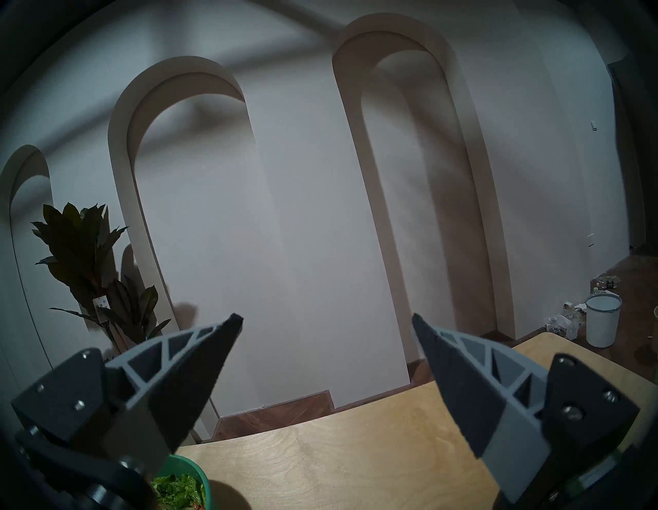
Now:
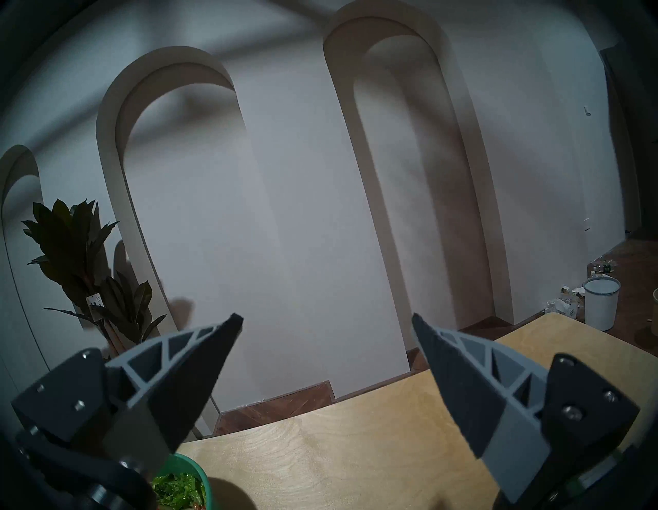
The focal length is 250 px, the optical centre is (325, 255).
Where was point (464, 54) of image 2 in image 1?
[471, 69]
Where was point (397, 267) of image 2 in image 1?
[400, 279]
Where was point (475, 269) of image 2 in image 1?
[478, 282]
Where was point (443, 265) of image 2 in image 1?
[446, 278]
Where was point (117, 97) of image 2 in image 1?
[128, 104]
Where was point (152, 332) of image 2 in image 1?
[155, 334]
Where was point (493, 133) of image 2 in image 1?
[498, 148]
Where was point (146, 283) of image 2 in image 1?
[152, 287]
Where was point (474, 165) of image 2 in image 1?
[478, 179]
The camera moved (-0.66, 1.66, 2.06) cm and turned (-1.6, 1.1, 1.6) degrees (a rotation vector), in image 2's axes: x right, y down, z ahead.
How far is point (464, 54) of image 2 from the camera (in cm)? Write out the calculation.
Match in image 1: (471, 69)
Lens distortion: too large to triangulate
Estimated depth ≈ 128.0 cm
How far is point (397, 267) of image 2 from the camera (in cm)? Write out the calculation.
Match in image 1: (400, 279)
Lens distortion: small
With the camera's turn undone = (400, 279) rotated by (1.6, -1.1, -1.6) degrees = (395, 270)
Parallax in y = 270 − 267 = 3 px, too small to triangulate
Estimated depth ≈ 159.4 cm
